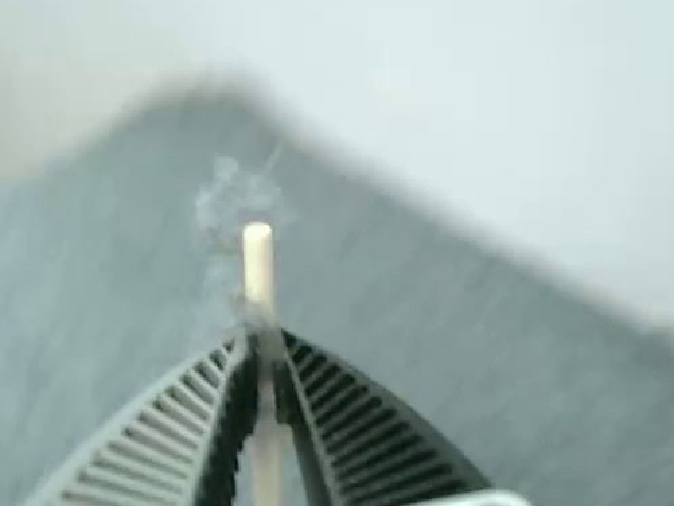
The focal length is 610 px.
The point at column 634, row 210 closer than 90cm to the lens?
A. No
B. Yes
B. Yes

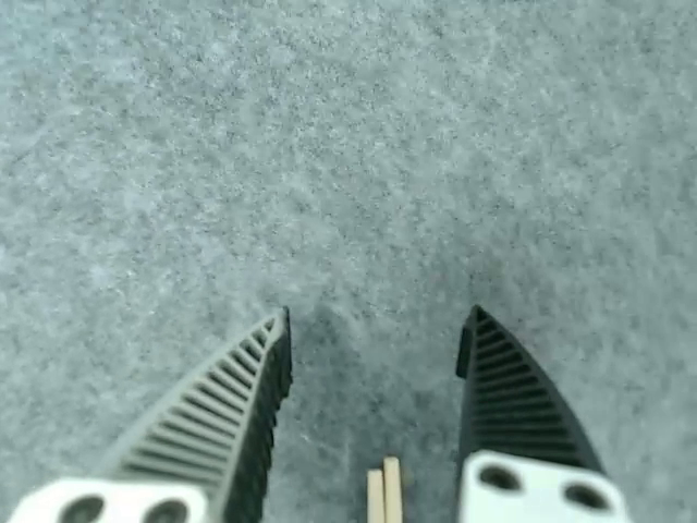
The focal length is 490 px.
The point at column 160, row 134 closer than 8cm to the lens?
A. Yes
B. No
B. No

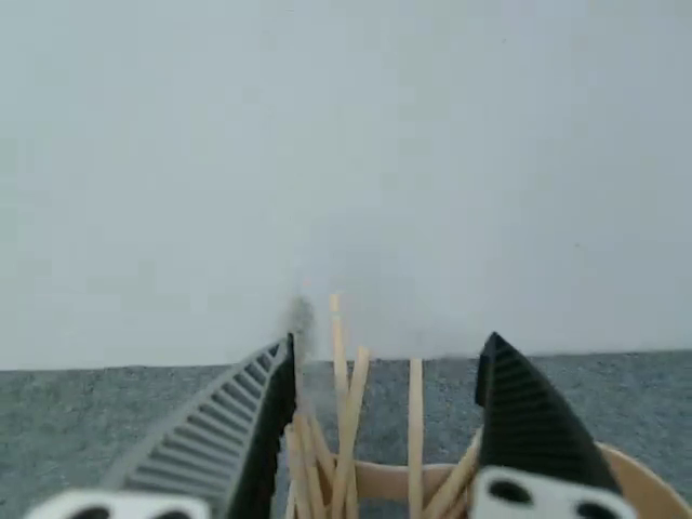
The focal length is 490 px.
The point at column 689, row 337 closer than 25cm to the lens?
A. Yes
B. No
B. No

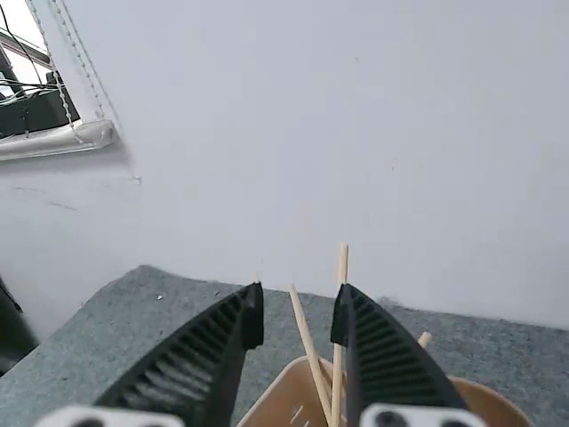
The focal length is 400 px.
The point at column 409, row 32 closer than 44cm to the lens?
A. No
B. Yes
B. Yes

